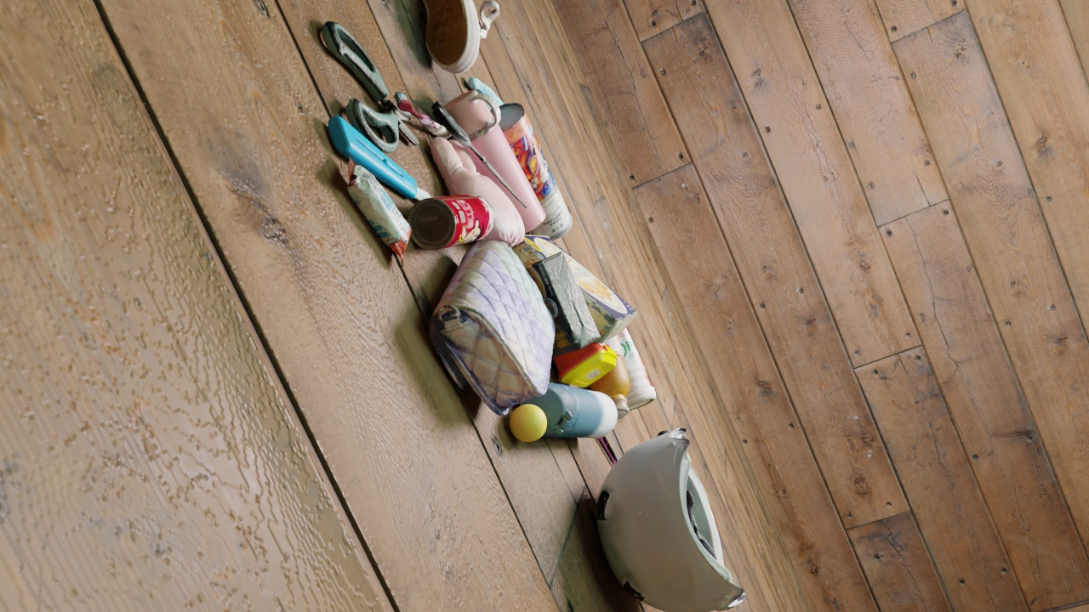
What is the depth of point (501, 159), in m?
1.020
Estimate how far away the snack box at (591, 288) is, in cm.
108.7
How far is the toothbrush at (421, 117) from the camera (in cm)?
92.1
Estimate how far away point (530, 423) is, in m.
0.817
